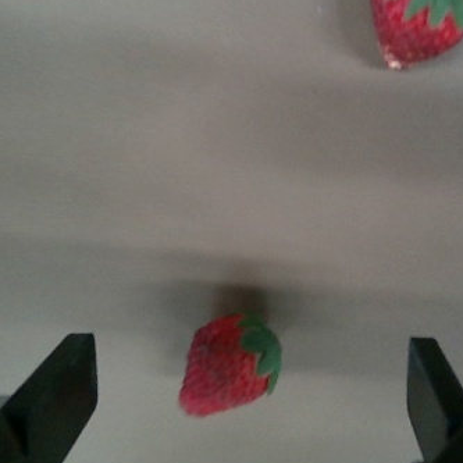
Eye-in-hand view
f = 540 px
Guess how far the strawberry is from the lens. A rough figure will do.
Roughly 186 mm.
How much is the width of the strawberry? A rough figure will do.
Roughly 35 mm.
